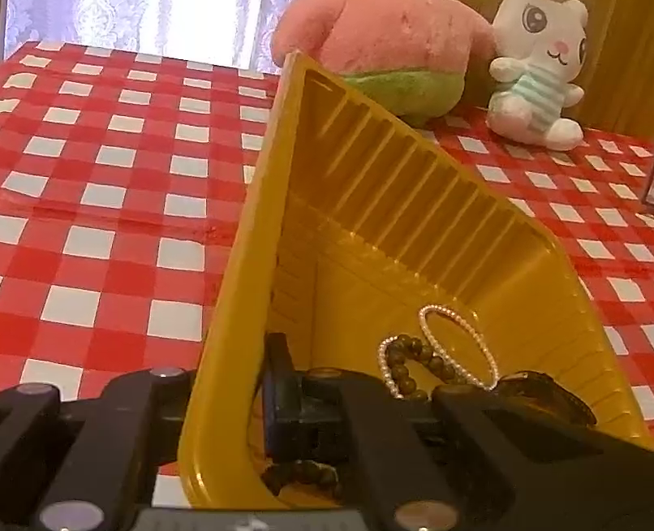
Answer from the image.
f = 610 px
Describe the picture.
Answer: A black gripper is at a yellow plastic bin holding beaded bracelets, on a table with a checkered cloth and two plush toys behind it.
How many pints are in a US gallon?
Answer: There are 8 pints in a US gallon.
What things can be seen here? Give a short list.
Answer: Yellow bin, bracelets, two plush toys, checkered tablecloth, curtain, black gripper
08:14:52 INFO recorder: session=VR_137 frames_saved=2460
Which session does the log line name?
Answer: VR_137
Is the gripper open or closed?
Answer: The gripper looks open, with its black fingers apart.
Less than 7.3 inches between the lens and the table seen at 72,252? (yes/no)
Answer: No
